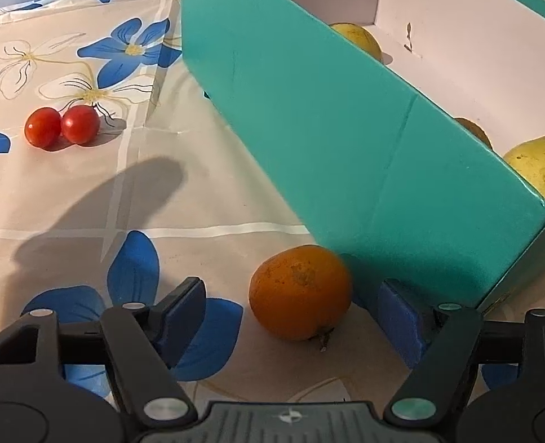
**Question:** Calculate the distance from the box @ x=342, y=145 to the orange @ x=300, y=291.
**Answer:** 5.9cm

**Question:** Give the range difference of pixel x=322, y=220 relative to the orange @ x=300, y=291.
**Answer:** 4.4cm

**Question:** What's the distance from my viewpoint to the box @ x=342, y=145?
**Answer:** 16.2cm

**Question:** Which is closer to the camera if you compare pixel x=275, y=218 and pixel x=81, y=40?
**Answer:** pixel x=275, y=218

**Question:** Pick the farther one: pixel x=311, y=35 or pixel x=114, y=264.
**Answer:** pixel x=114, y=264

